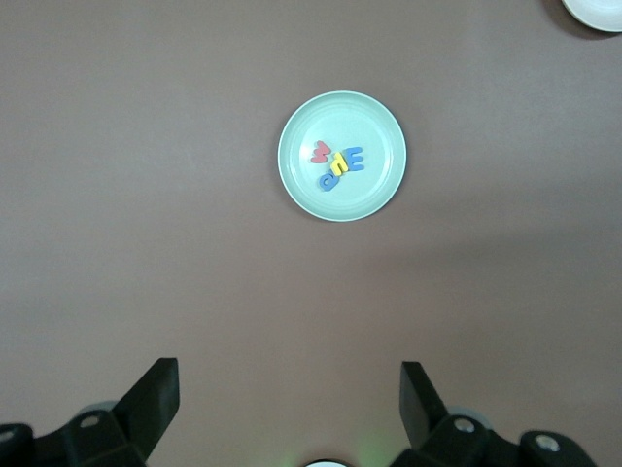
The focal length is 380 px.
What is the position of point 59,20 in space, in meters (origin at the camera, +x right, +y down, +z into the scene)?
(-0.397, -0.338, 0.584)

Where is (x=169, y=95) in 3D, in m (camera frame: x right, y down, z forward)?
(-0.231, -0.227, 0.600)

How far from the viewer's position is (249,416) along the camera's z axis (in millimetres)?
701

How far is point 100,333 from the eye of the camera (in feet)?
2.221

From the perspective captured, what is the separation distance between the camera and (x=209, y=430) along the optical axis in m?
0.708

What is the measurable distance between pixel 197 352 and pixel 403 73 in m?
0.590

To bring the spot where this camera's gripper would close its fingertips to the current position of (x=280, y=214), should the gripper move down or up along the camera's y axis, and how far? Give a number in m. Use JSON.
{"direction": "up", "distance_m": 0.101}

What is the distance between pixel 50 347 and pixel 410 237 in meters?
0.679

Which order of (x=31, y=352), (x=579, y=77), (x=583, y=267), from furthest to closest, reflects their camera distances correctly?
1. (x=31, y=352)
2. (x=583, y=267)
3. (x=579, y=77)

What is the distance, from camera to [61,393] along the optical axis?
2.300 feet

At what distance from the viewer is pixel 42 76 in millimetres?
599

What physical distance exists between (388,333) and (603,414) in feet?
1.392

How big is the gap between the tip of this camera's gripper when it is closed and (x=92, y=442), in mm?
84

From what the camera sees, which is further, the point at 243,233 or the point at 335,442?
the point at 335,442

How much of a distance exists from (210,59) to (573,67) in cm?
56.6

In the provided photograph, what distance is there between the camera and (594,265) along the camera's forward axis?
0.633 m

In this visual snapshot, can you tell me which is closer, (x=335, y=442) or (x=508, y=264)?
(x=508, y=264)

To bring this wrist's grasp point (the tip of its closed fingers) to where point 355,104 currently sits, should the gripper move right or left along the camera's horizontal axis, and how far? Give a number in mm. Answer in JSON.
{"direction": "right", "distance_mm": 74}

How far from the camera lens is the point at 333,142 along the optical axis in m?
0.601

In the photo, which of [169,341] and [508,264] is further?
[169,341]

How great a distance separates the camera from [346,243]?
0.636 m

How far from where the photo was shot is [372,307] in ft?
2.152

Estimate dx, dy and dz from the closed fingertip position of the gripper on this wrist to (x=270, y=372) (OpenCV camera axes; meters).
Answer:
(-0.069, 0.182, 0.519)

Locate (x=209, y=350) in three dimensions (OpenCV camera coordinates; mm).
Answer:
(-189, 204, 679)

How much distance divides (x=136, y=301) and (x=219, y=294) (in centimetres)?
14.9

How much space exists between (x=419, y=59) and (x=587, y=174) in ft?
1.086

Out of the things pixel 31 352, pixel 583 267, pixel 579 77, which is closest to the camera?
pixel 579 77
